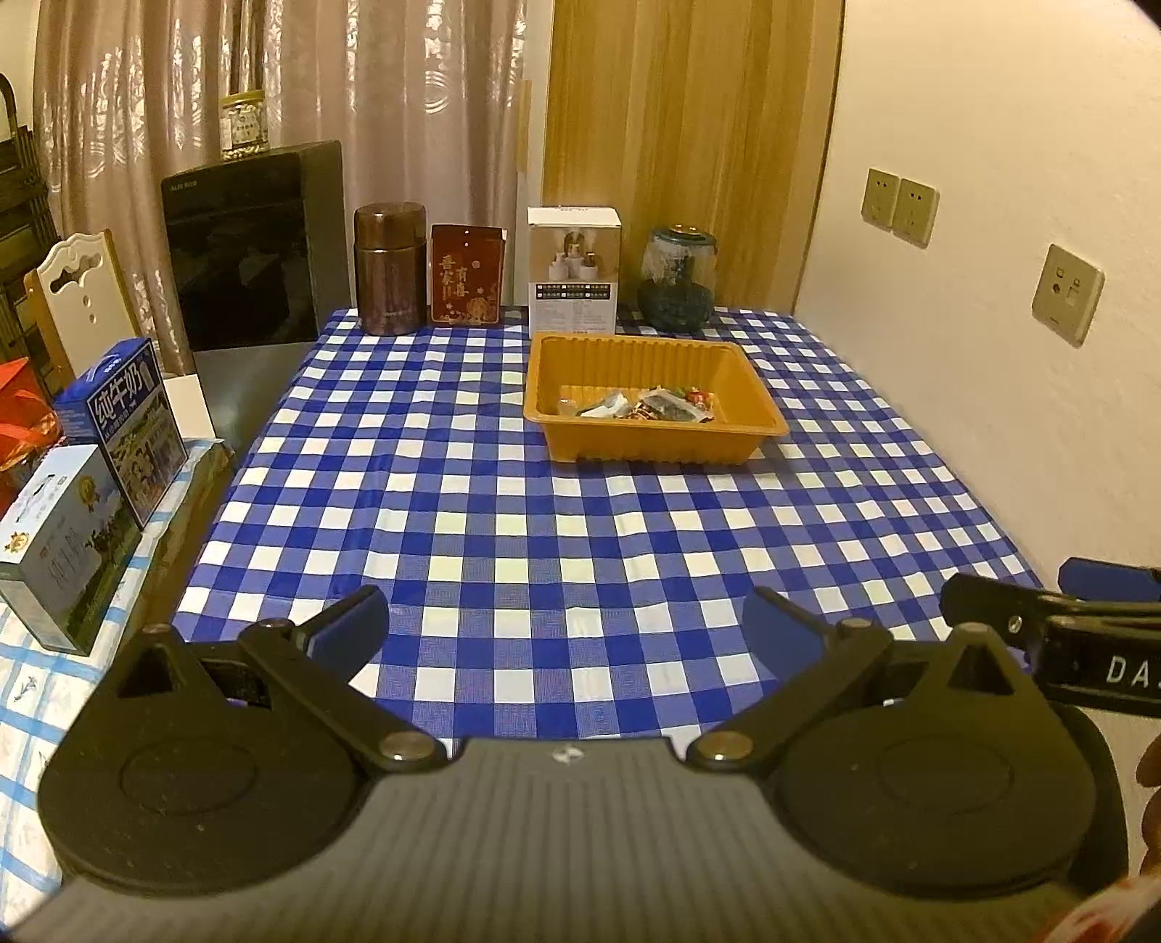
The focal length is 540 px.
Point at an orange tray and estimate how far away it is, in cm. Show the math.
Pixel: (653, 444)
Edge pixels: (525, 396), (777, 406)
Apparent size = √((777 − 525)² + (406 − 396)²) = 252 px
Real size ≈ 27.7 cm
Depth = focal length × real size ÷ apparent size = 540 × 27.7 ÷ 252 = 59.4 cm
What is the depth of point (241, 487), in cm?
49.0
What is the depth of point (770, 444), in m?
0.62
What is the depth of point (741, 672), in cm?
37.1
